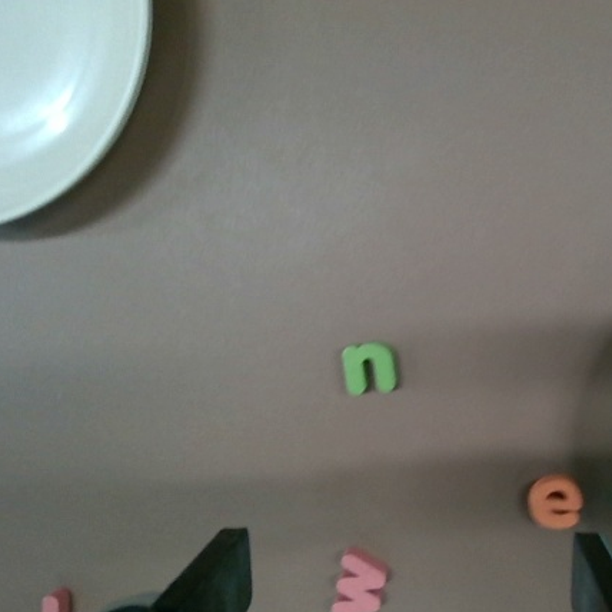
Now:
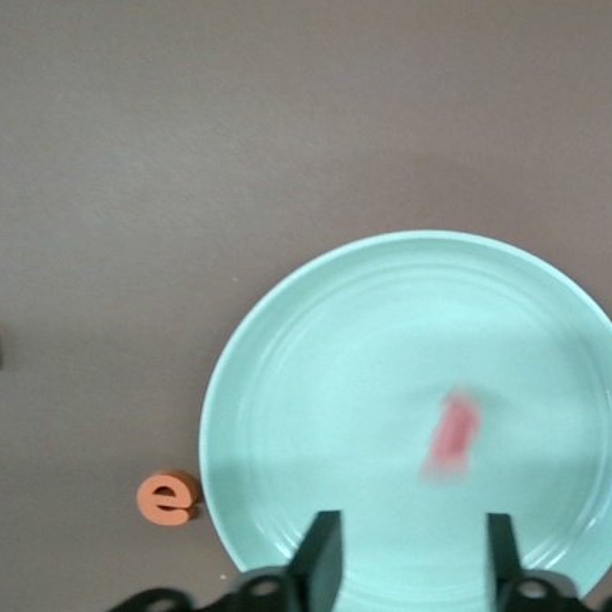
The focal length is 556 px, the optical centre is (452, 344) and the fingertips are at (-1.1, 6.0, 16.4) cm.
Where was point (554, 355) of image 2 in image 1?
out of view
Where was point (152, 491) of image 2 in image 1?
[545, 495]
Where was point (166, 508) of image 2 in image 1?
[559, 512]
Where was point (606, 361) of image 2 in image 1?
out of view
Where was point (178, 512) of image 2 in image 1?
[569, 515]
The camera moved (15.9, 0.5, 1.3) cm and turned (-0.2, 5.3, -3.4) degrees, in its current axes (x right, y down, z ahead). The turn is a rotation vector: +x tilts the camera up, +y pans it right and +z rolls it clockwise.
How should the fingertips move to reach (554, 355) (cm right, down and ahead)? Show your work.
In image 1: out of view, so can't triangulate
Estimated depth ≈ 25.7 cm
Right of the camera = (x − centre x) × depth / focal length = (554 − 452) × 25.7 / 556 = 4.7 cm
Down from the camera = (y − centre y) × depth / focal length = (355 − 344) × 25.7 / 556 = 0.5 cm
From the fingertips = (right, down, depth) − fingertips = (4.7, 0.5, 25.7) − (-1.1, 6.0, 16.4) = (5.8, -5.5, 9.3) cm
Would closing now pinch that exact spot? no
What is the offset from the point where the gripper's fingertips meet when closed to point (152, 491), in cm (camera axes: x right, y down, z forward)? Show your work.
In image 1: (545, 495)
Lens distortion: small
Corrected for the turn = (545, 495) rotated by (0.2, -5.3, 3.4) degrees = (484, 495)
Shift in x = 484 − 152 = 332 px
Pixels from centre = 484 − 452 = 32 px
Depth = (focal length × move right − pixels from centre × move ahead) / shift = (556 × 15.9 − 32 × 1.3) / 332 = (8840.4 − 41.6) / 332 = 8798.8 / 332 = 26.5 cm
Right of the camera ≈ -14.5 cm
Down from the camera ≈ 7.1 cm
From the fingertips = (right, down, depth) − fingertips = (-14.5, 7.1, 26.5) − (-1.1, 6.0, 16.4) = (-13.4, 1.1, 10.1) cm
Would closing now pinch that exact spot? no
